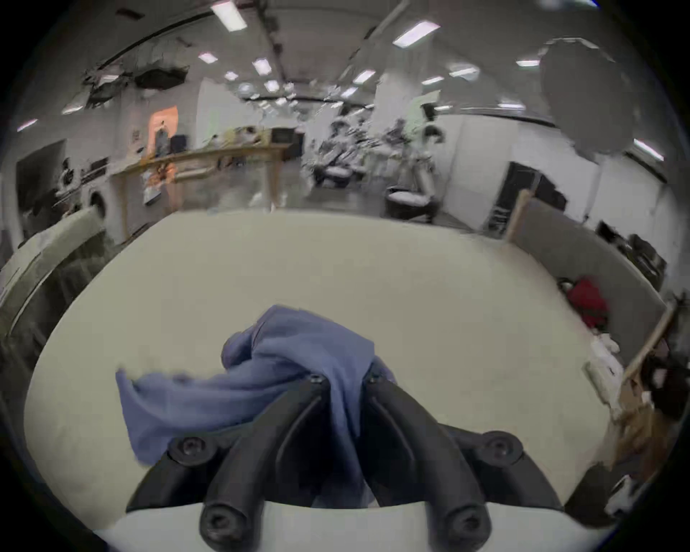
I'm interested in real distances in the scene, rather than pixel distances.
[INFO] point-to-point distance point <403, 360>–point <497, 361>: 22.5 cm
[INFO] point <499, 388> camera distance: 27.8 cm
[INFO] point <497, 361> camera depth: 33.2 cm
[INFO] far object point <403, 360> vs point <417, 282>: point <417, 282>
